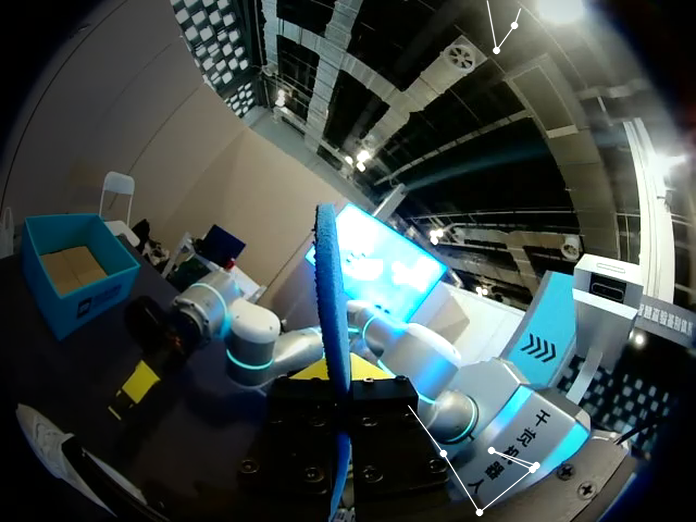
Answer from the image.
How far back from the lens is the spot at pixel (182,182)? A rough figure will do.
1.9m, roughly.
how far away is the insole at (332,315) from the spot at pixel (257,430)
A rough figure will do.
Close to 0.7m.
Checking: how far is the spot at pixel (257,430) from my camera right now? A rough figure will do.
Estimated at 0.5m.
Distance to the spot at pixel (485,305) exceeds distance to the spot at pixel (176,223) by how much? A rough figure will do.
Approximately 0.7m.
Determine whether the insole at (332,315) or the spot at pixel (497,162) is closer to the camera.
The insole at (332,315) is closer to the camera.
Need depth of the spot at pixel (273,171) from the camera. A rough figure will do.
Looks like 2.2m.
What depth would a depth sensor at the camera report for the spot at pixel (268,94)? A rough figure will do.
That's 6.2m.
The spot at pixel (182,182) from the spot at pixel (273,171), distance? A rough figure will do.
It's about 1.1m.
